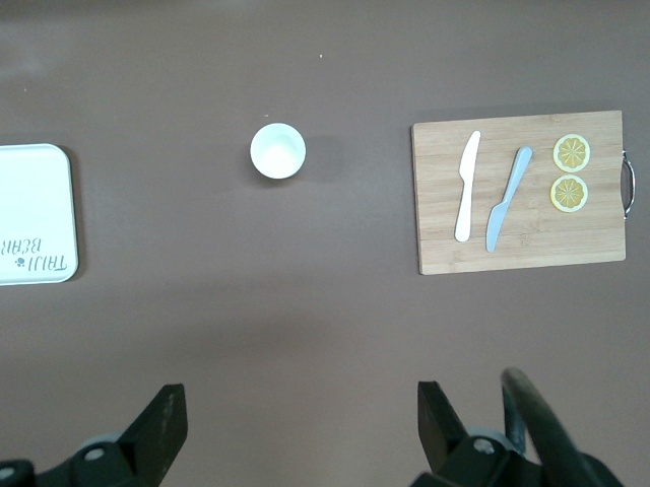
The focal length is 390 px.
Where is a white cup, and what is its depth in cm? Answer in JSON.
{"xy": [278, 149], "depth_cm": 59.8}
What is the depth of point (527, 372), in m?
0.643
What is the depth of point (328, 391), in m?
0.645
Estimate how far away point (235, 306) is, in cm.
63.7
